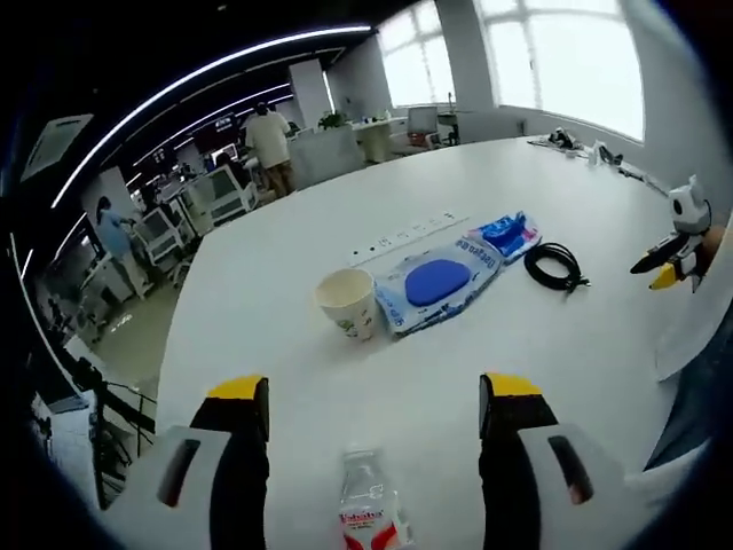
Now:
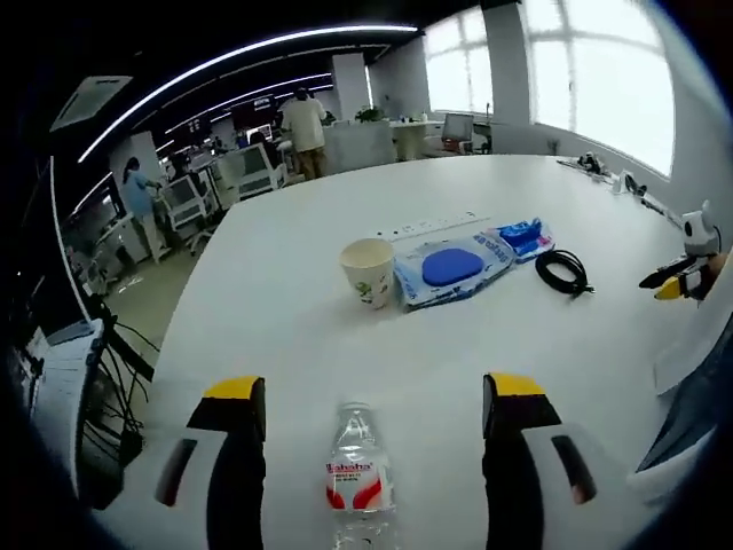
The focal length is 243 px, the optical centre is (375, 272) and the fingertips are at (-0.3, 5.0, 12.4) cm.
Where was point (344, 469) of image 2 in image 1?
[356, 518]
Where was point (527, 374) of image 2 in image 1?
[523, 374]
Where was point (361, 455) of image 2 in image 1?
[371, 503]
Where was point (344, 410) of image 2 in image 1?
[347, 460]
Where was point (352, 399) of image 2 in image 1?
[353, 445]
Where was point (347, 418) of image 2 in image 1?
[352, 469]
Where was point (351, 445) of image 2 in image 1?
[359, 494]
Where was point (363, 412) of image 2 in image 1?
[367, 460]
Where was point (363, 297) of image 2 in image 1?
[347, 332]
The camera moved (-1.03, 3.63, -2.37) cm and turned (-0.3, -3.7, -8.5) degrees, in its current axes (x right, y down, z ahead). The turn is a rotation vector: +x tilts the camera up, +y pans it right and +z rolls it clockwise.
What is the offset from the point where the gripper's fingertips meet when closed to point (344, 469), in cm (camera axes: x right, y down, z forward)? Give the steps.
In image 1: (356, 518)
Lens distortion: too large to triangulate
Depth ≈ 13.7 cm
Right of the camera ≈ -2.3 cm
Down from the camera ≈ 14.9 cm
From the fingertips = (right, down, depth) − fingertips = (-2.3, 14.9, 13.7) − (-0.3, 5.0, 12.4) = (-2.0, 9.9, 1.3) cm
Between the fingers? no
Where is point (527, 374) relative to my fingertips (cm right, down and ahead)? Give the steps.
In image 1: (523, 374)
Lens distortion: too large to triangulate
Depth ≈ 22.5 cm
Right of the camera ≈ 17.9 cm
Down from the camera ≈ 12.0 cm
From the fingertips = (right, down, depth) − fingertips = (17.9, 12.0, 22.5) − (-0.3, 5.0, 12.4) = (18.2, 7.0, 10.1) cm
Between the fingers? no
